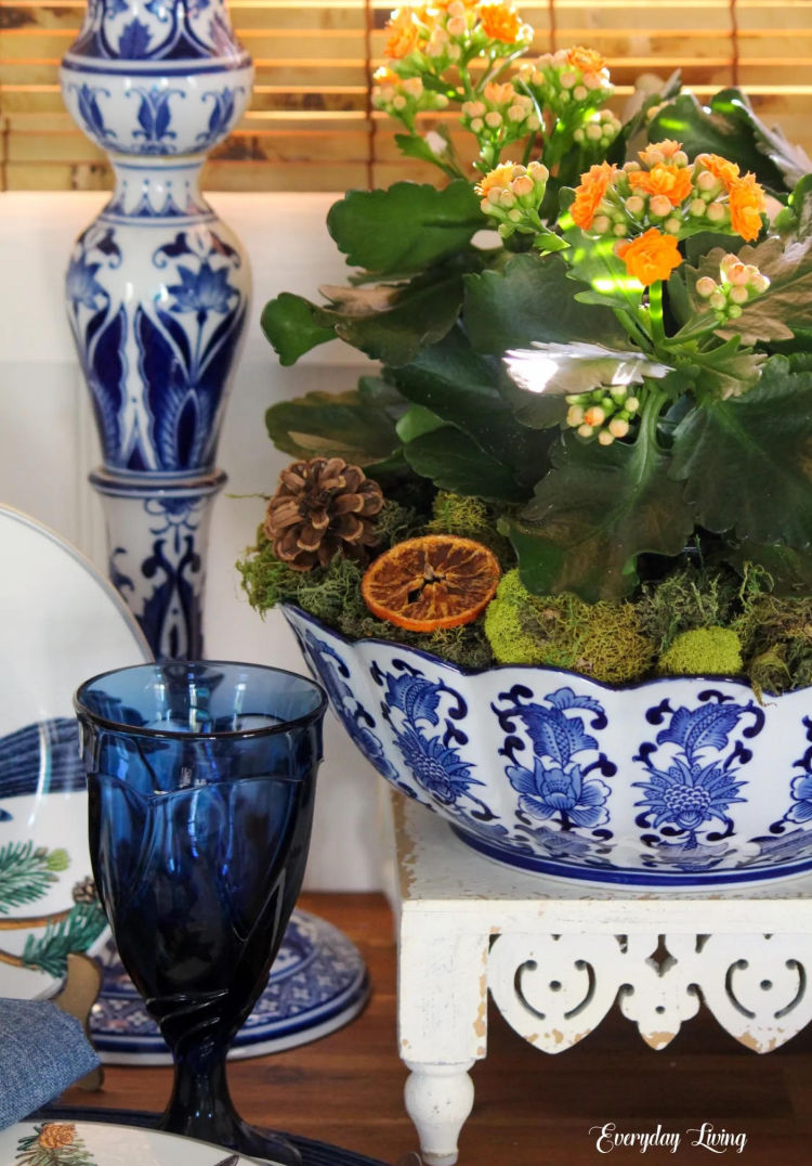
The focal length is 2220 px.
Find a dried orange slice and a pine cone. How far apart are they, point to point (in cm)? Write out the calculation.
Dried orange slice: pixel (431, 582), depth ≈ 94.8 cm
Pine cone: pixel (323, 513), depth ≈ 97.7 cm
Offset across the image ≈ 5.6 cm
Depth offset = 97.7 - 94.8 = 2.9 cm
Distance = sqrt(offset across the image^2 + depth offset^2) = sqrt(5.6^2 + 2.9^2) = 6.3 cm
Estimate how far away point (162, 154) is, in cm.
109.2
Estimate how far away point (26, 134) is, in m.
1.243
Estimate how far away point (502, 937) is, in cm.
96.7
